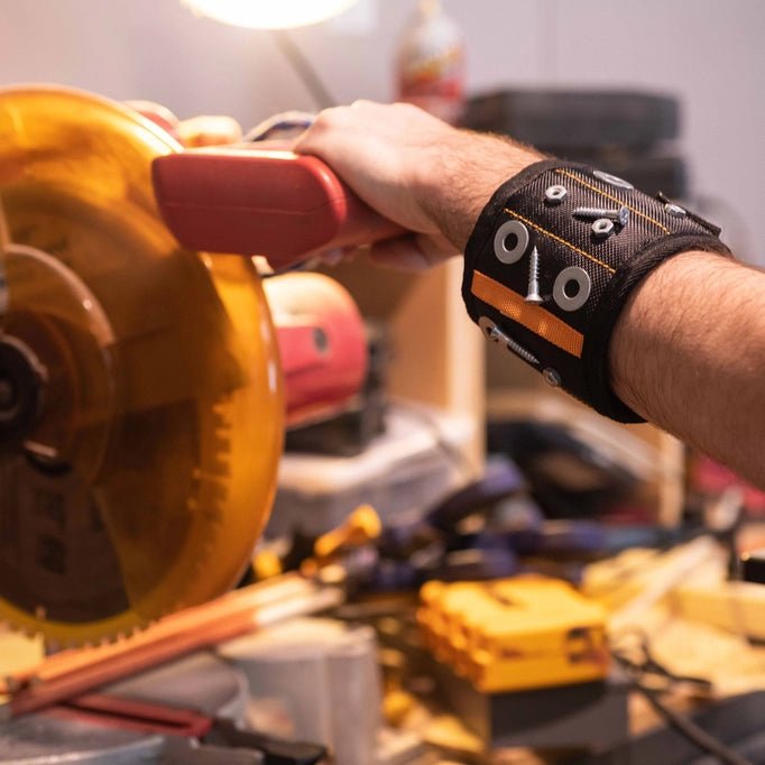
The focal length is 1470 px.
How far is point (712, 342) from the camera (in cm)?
59.8
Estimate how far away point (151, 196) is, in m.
0.703
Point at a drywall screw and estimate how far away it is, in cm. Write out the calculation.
Pixel: (506, 341)
Edge pixels: (478, 320), (538, 365)
Apparent span = sqrt((538 - 478)^2 + (365 - 320)^2) = 75 px
True span ≈ 3.5 cm
Distance from the camera = focal length * true span / apparent span = 1470 * 3.5 / 75 = 68.6 cm
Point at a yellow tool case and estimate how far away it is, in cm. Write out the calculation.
Pixel: (514, 633)
Edge pixels: (417, 617), (606, 646)
Apparent span = sqrt((606 - 417)^2 + (646 - 617)^2) = 191 px
True span ≈ 10.7 cm
Distance from the camera = focal length * true span / apparent span = 1470 * 10.7 / 191 = 82.4 cm
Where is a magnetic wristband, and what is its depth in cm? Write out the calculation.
Pixel: (570, 269)
Edge pixels: (521, 357), (619, 180)
Apparent span = sqrt((619 - 521)^2 + (357 - 180)^2) = 202 px
True span ≈ 9.0 cm
Distance from the camera = focal length * true span / apparent span = 1470 * 9.0 / 202 = 65.5 cm
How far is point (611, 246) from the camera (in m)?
0.638
